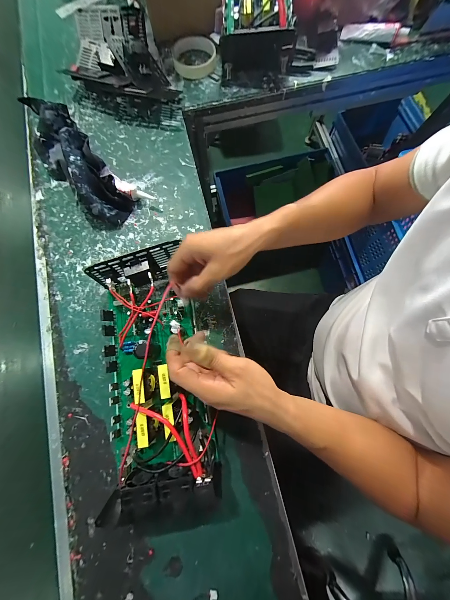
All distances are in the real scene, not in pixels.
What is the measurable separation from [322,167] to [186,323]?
99.9 cm

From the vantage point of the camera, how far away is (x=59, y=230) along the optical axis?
13.97 inches

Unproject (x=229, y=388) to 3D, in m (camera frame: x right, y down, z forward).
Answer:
(0.005, 0.089, 0.216)

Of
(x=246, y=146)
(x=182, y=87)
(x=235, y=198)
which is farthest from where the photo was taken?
(x=246, y=146)

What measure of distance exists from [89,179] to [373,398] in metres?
0.522

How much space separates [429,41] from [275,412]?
2.558 ft

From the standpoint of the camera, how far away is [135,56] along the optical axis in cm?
37.7

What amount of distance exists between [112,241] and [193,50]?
0.433 m

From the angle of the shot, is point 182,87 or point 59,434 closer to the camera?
point 59,434

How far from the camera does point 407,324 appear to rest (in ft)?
0.785

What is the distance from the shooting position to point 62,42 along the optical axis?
438 mm

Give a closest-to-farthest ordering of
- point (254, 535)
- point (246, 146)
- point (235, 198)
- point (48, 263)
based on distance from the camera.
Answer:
1. point (254, 535)
2. point (48, 263)
3. point (235, 198)
4. point (246, 146)

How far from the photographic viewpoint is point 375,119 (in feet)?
3.689

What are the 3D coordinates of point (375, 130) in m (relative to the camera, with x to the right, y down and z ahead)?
(0.824, -0.926, 1.170)

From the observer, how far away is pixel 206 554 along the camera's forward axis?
0.881ft

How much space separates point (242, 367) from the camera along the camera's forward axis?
22.3 cm

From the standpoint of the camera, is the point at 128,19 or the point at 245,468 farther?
the point at 128,19

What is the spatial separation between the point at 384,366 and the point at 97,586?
0.449 m

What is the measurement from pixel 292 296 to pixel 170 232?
342 mm

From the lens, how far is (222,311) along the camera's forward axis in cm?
33.4

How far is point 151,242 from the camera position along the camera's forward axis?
0.354 meters

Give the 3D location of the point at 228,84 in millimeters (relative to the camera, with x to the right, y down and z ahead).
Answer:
(7, -417, 413)

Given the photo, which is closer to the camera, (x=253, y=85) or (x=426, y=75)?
(x=253, y=85)
